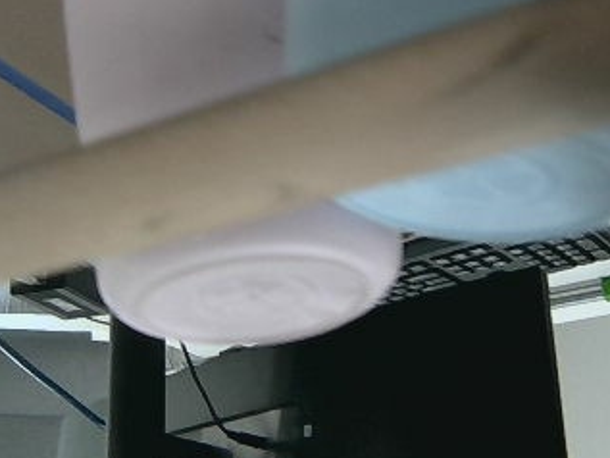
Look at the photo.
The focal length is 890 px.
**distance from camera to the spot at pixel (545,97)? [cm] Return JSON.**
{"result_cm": 7.4}

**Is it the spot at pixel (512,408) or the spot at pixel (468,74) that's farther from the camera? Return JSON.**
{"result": "spot at pixel (512,408)"}

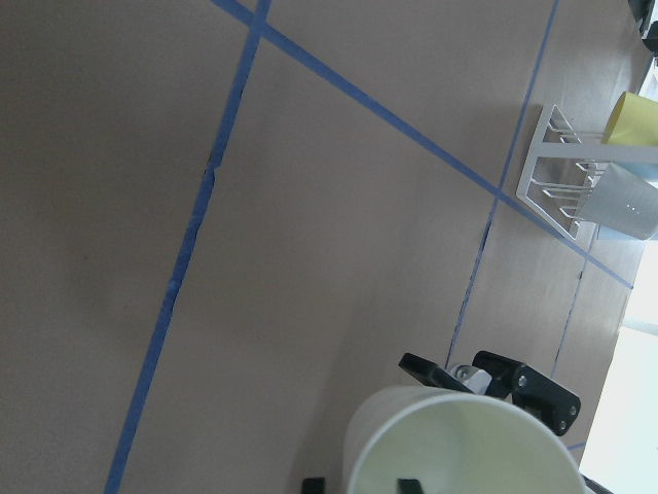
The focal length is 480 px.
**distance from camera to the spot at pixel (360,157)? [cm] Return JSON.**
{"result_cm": 41.9}

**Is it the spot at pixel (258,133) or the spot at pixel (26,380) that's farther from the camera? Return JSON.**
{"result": "spot at pixel (258,133)"}

